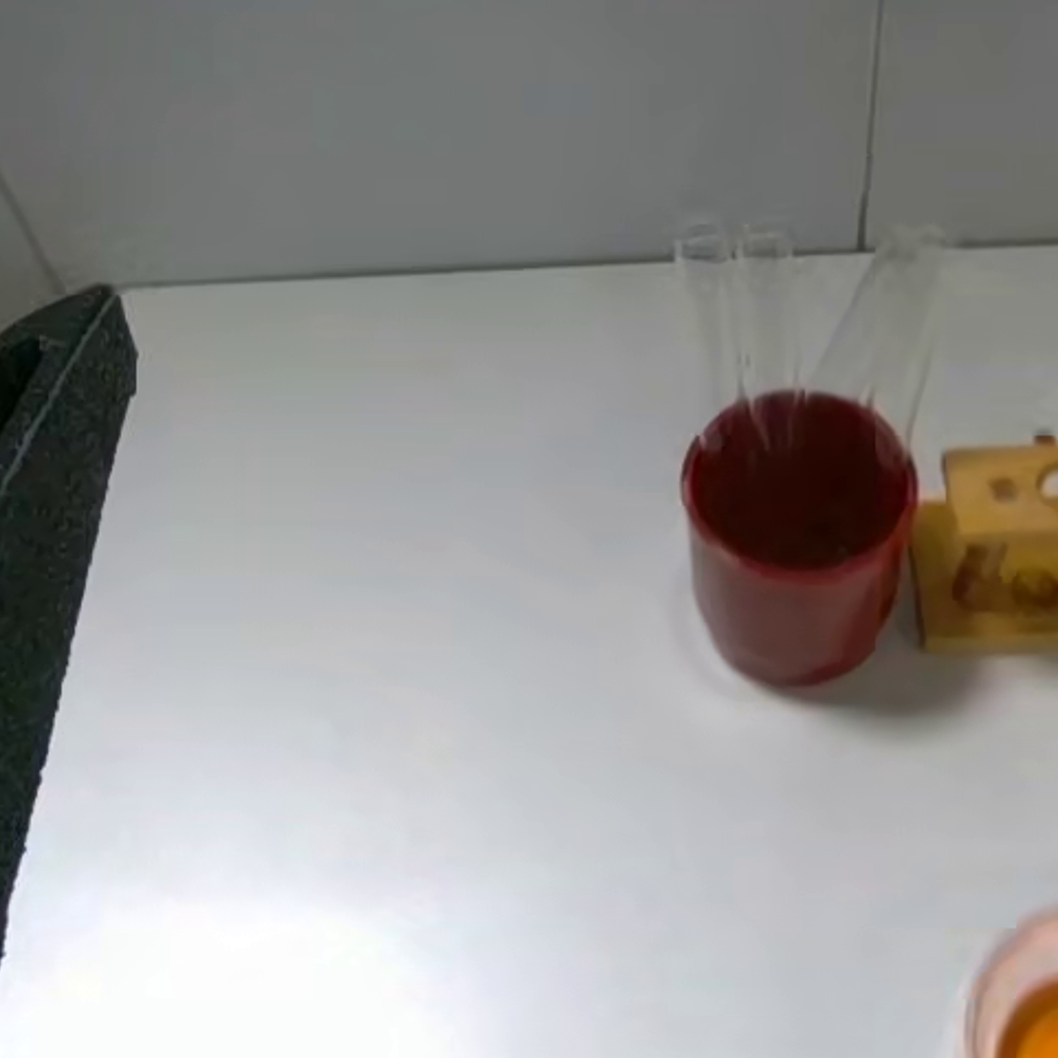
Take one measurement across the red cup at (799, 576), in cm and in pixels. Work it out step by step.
Physical size: about 11.0 cm
Opposite edges: (799, 392), (799, 685)
Size in the image = 685 - 392 = 293 px
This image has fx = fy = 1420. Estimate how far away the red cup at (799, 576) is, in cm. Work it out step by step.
Depth = focal length * physical size / size in the image = 1420 * 11.0 / 293 = 53.3 cm
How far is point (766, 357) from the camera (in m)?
0.65
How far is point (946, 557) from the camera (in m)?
0.56
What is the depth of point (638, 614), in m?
0.57
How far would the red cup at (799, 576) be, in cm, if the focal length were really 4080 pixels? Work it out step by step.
Depth = focal length * physical size / size in the image = 4080 * 11.0 / 293 = 153.2 cm
